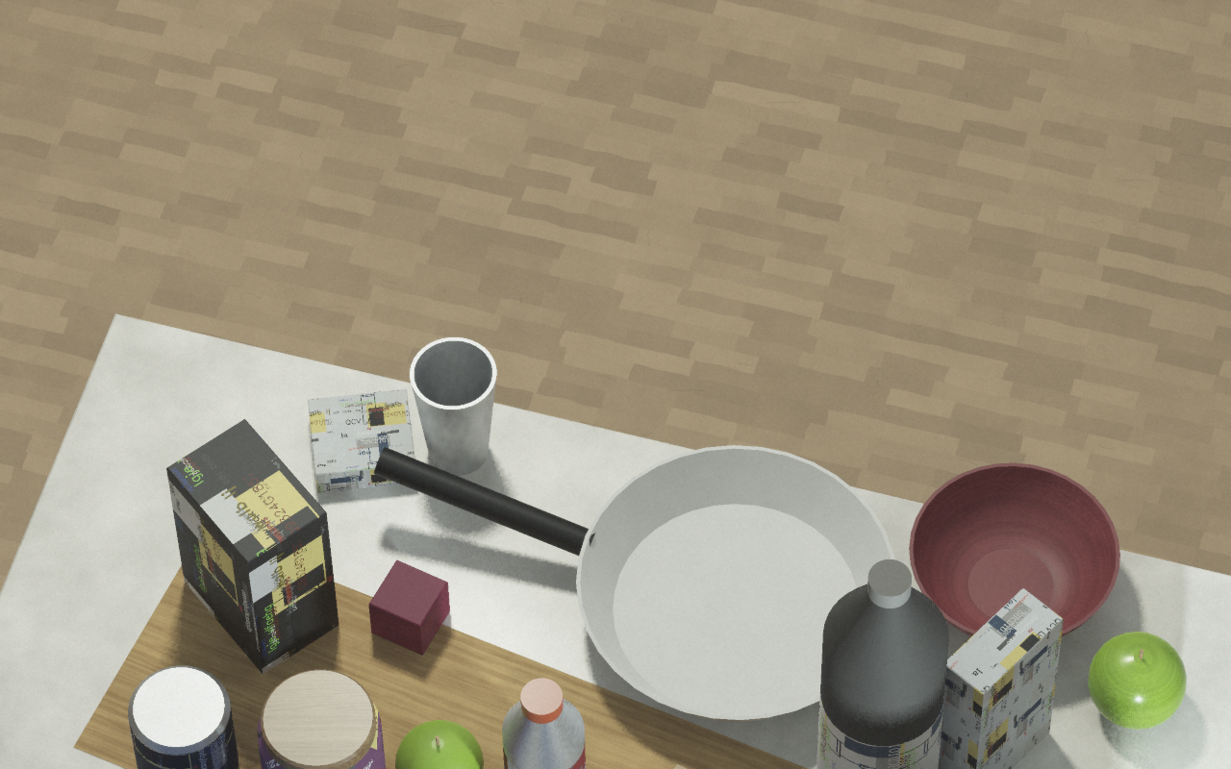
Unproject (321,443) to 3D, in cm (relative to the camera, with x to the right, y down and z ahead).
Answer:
(-22.5, 4.5, 384.1)

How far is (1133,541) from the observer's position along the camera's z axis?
15.845 feet

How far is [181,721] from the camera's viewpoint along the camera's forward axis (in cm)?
361.1

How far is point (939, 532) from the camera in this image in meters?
3.791

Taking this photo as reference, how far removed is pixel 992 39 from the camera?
5.166 m

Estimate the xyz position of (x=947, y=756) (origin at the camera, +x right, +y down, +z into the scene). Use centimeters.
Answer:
(24.3, 27.2, 366.4)

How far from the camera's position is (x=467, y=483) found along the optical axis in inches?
148.73

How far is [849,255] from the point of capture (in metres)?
5.019

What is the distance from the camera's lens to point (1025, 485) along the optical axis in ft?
12.473

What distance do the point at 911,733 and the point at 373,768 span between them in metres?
0.391

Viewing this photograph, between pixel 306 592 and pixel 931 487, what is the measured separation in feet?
4.175

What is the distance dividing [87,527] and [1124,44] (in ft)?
5.521

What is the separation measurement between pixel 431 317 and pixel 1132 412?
698 millimetres

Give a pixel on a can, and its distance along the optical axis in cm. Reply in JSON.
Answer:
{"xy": [182, 721], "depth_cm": 361.1}

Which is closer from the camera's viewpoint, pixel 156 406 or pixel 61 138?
pixel 156 406

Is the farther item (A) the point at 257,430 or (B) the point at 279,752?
(A) the point at 257,430

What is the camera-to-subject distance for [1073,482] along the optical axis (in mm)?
3784

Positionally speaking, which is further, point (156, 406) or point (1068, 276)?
point (1068, 276)
